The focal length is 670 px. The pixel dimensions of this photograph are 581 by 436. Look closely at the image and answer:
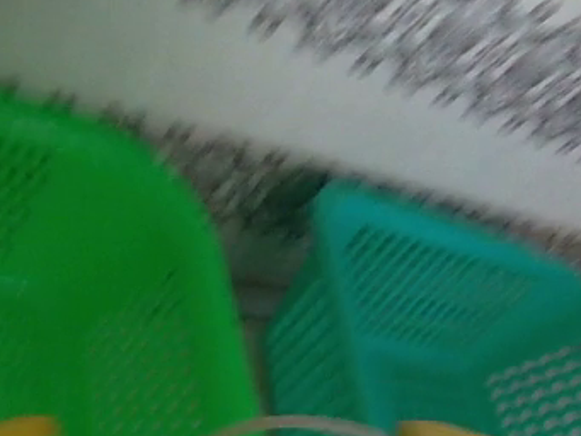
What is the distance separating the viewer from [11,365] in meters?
0.297

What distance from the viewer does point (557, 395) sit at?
0.478m

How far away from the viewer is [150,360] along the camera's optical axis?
0.282 m

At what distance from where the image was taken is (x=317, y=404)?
33.6cm

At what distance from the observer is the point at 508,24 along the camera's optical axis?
1.057ft

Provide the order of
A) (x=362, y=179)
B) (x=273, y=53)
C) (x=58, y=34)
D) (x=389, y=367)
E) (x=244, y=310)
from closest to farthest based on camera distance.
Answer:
(x=58, y=34) → (x=273, y=53) → (x=362, y=179) → (x=244, y=310) → (x=389, y=367)

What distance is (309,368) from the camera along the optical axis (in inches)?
13.71

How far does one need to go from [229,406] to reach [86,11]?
0.527 feet

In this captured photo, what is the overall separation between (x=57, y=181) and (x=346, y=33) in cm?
14.3

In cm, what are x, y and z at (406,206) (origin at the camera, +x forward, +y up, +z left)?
(39.8, 0.7, -6.6)

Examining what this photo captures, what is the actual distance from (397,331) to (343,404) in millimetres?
164

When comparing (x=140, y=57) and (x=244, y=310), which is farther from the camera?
(x=244, y=310)

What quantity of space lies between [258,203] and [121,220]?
0.109 m

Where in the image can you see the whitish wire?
(249,430)

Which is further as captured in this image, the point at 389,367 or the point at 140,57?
the point at 389,367

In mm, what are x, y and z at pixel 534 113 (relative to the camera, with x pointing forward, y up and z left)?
(389, 59, -135)

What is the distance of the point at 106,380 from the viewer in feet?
0.969

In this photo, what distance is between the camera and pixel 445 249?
16.49 inches
